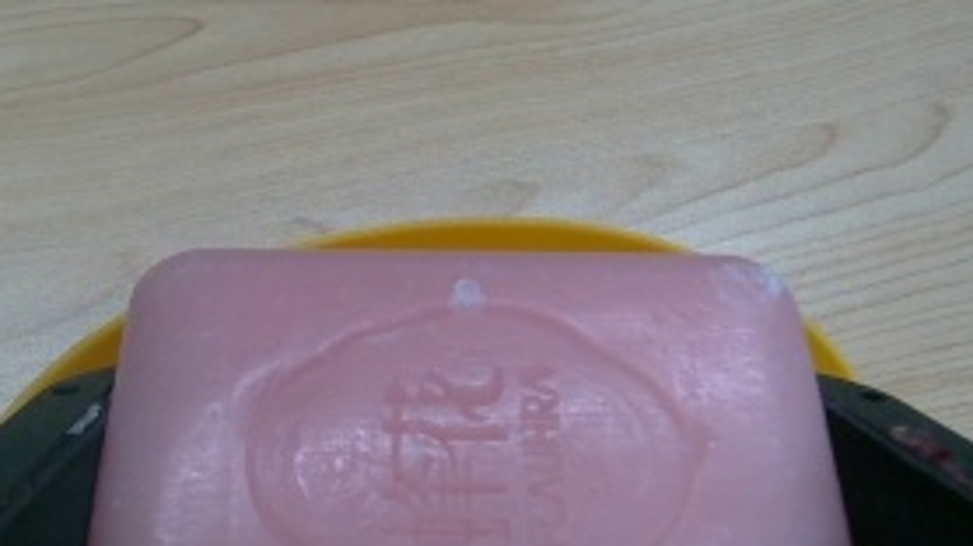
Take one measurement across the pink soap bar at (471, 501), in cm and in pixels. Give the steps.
Actual size ≈ 7.5 cm
Endpoints: (101, 498), (839, 505)
Size in pixels = √((839 − 101)² + (505 − 498)²) = 738 px
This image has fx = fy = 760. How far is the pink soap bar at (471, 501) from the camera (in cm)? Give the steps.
Distance from the camera = focal length × actual size ÷ size in pixels = 760 × 7.5 ÷ 738 = 7.7 cm
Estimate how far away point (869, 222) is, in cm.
18.7
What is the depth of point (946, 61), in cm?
20.6
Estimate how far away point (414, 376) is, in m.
0.078
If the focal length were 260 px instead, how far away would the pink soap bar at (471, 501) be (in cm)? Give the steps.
Distance from the camera = focal length × actual size ÷ size in pixels = 260 × 7.5 ÷ 738 = 2.6 cm
